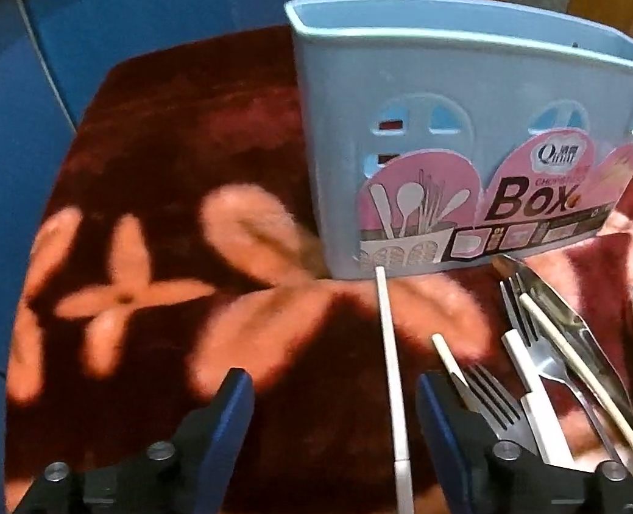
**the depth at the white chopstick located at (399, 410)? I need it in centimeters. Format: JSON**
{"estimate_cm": 13.8}

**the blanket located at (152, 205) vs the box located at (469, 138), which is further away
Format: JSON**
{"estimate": "blanket"}

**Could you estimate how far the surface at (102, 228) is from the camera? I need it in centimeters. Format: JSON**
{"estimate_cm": 20.9}

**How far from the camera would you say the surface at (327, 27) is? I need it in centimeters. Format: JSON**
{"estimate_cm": 14.2}

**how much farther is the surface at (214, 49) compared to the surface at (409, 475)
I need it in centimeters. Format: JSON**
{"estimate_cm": 21.5}

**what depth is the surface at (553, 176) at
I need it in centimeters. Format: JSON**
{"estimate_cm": 14.1}

